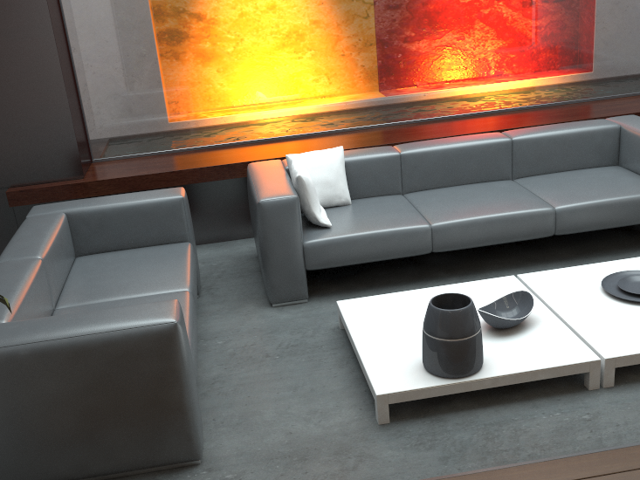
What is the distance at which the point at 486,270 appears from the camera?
15.6 ft

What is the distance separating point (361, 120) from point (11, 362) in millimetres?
3781

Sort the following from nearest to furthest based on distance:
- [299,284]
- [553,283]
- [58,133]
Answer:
[553,283]
[299,284]
[58,133]

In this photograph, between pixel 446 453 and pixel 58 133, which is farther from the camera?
pixel 58 133

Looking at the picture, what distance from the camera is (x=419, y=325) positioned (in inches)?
150

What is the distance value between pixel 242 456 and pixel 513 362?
125 cm

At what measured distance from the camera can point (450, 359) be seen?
3.27 m

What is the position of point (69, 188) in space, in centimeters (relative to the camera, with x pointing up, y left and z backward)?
(35, 171, -531)

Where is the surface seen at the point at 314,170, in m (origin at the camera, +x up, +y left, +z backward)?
(0.43, 0.03, -4.86)

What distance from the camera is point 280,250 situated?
4392mm

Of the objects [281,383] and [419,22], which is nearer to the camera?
[281,383]

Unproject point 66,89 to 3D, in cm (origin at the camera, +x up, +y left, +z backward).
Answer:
(101, 170, -525)

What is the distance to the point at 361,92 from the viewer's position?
19.6 ft

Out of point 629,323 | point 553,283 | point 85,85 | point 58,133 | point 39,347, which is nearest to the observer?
point 39,347

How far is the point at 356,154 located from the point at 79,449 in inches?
108

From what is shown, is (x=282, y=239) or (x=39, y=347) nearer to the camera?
(x=39, y=347)

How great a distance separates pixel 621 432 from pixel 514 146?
97.7 inches

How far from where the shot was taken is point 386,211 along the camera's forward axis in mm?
4764

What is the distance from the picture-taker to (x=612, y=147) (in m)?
5.25

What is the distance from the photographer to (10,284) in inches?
134

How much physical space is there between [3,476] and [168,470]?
0.63 metres

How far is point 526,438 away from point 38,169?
3.77 meters

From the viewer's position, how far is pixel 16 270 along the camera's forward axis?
356 centimetres
